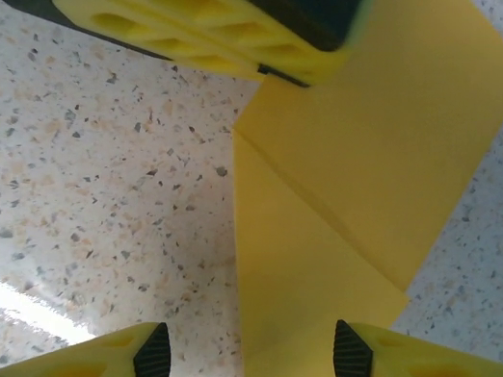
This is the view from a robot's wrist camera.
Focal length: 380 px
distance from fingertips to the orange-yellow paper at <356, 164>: 0.071 m
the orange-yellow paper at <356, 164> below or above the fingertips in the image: above
